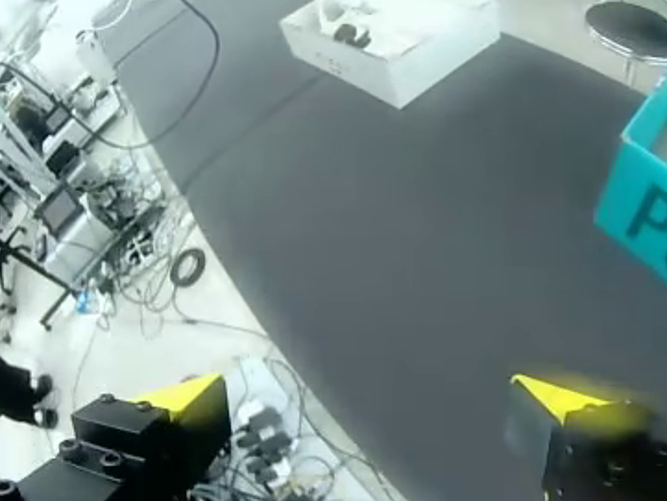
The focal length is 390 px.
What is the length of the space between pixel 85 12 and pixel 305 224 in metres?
4.476

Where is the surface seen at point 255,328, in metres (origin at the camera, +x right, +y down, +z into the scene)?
(-0.293, 0.288, 1.423)

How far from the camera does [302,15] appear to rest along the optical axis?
76.4cm

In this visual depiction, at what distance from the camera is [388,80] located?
59.2 centimetres

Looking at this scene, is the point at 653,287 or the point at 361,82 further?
the point at 361,82

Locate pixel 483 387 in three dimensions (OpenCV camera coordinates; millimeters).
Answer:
(160, 151, 385)

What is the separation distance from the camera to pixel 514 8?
1.896 meters

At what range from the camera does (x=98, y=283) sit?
1815 millimetres

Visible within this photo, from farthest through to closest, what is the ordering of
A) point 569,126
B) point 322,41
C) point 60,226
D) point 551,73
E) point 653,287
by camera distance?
point 60,226
point 322,41
point 551,73
point 569,126
point 653,287

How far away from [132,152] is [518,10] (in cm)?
268.5

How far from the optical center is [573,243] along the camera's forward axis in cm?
42.1

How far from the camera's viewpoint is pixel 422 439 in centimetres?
38.1

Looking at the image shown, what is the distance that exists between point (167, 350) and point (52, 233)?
957 mm

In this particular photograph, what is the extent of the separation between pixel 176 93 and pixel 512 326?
1.013m

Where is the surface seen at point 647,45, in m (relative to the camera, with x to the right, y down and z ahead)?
(0.942, -0.632, 0.777)

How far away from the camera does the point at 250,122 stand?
761mm

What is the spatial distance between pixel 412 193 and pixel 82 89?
4587 millimetres

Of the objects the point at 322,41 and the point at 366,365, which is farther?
the point at 322,41

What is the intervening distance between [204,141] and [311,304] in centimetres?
48.3

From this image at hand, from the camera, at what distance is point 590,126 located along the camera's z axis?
0.489 metres

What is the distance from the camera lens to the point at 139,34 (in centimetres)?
156.3

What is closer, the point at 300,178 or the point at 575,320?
the point at 575,320

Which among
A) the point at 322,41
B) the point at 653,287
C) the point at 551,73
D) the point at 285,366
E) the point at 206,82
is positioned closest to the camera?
the point at 653,287
